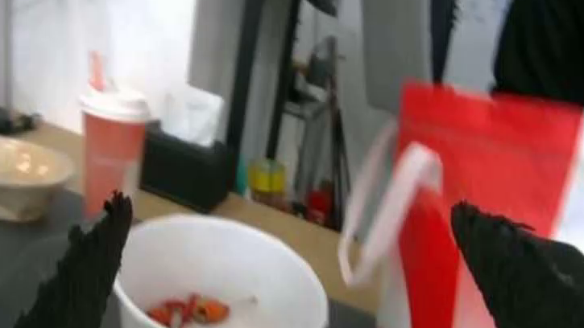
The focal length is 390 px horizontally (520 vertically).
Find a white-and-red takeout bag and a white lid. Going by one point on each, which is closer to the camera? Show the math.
White-and-red takeout bag: pixel (547, 166), depth ≈ 26.5 cm
White lid: pixel (120, 105), depth ≈ 48.6 cm
Compare the depths: 26.5 < 48.6
Closer to the camera: white-and-red takeout bag
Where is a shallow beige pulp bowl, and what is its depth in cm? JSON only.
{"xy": [23, 166], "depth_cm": 65.6}
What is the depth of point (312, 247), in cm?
79.8
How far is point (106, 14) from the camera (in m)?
0.965
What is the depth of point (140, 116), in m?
0.501
